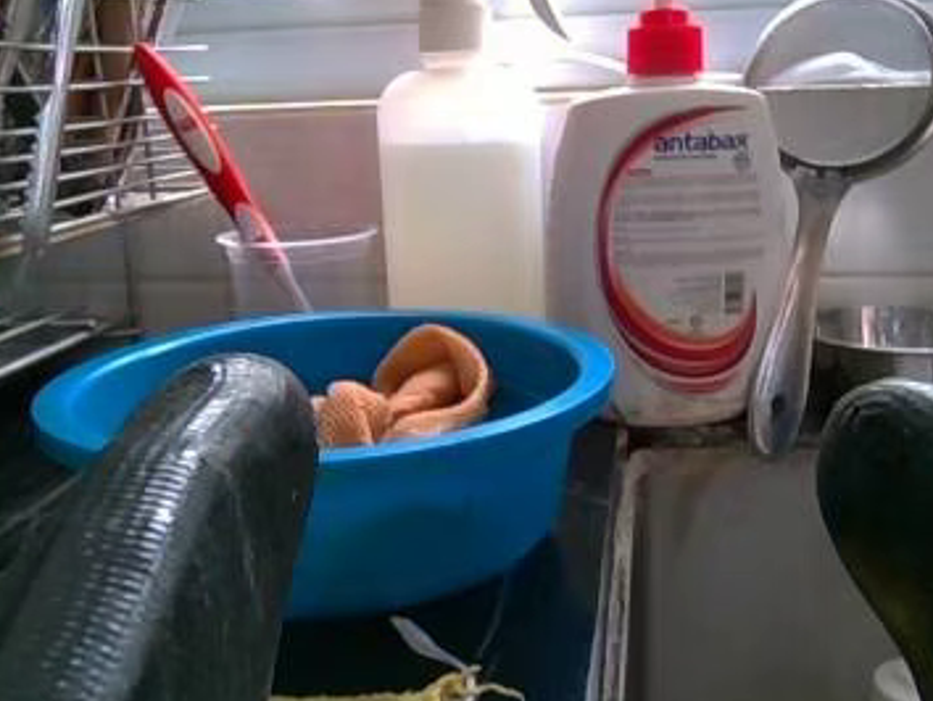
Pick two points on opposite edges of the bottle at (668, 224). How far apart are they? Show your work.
True size ≈ 16.2 cm
Edge pixels: (658, 426), (680, 8)
Size in pixels = √((680 − 658)² + (426 − 8)²) = 419 px
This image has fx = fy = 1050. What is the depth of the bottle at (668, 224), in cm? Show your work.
Depth = focal length × true size ÷ size in pixels = 1050 × 16.2 ÷ 419 = 40.6 cm
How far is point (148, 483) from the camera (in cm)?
7.0
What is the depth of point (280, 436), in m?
0.09
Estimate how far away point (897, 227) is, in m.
0.45
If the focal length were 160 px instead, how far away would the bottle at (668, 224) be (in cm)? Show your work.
Depth = focal length × true size ÷ size in pixels = 160 × 16.2 ÷ 419 = 6.2 cm
